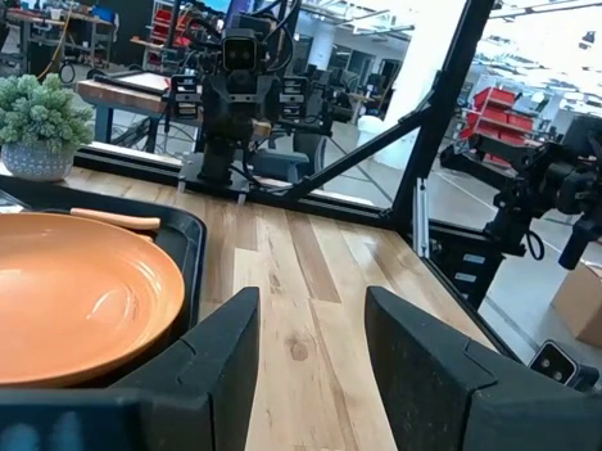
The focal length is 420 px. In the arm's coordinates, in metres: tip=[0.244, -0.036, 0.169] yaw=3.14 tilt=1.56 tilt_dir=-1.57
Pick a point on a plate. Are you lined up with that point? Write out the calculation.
Plate: at (22, 300)
Going straight down, the gripper lands: below the picture
Error right in the picture ≈ -0.204 m
Error up in the picture ≈ 0.223 m
Picture right, in the arm's axes = (cos(yaw), sin(yaw)) = (cos(3.14), sin(3.14)) = (-1.000, 0.002)
Picture up, in the arm's axes = (-sin(yaw), cos(yaw)) = (-0.002, -1.000)
Move = error right × picture right + error up × picture up = -0.204 × (-1.000, 0.002) + 0.223 × (-0.002, -1.000) = (0.204, -0.223) m
Goal = tip + move = (0.244, -0.036) + (0.204, -0.223) = (0.448, -0.259) m
Length of the move = √(0.204² + (-0.223)²) = 0.302 m
Lined up (within 0.02 m)? 0.302 ≥ 0.02, so no
